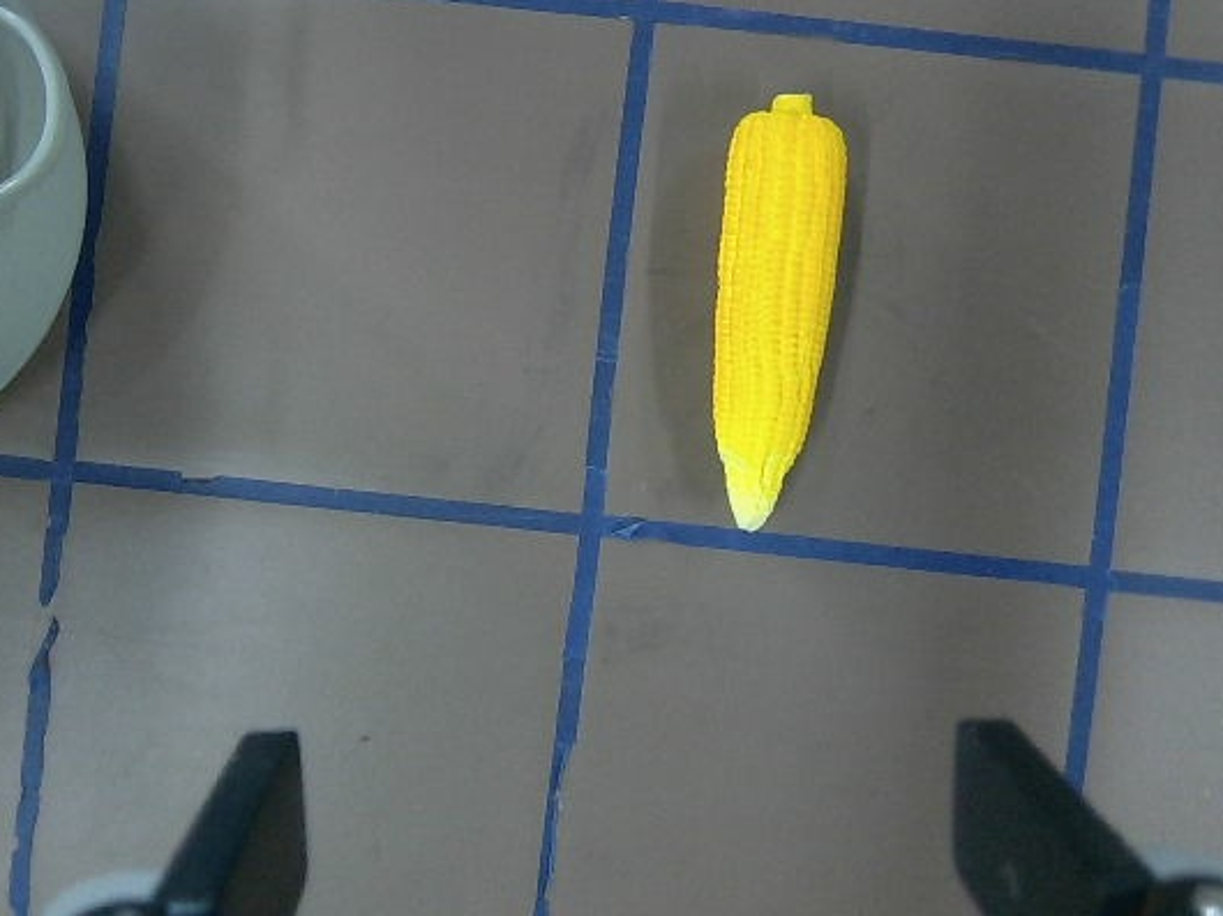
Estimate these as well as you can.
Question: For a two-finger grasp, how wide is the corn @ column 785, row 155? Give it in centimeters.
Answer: I'd put it at 4.8cm.

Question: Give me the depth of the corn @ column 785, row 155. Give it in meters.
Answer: 0.451m.

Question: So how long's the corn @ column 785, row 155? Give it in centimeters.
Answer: That's around 19.1cm.

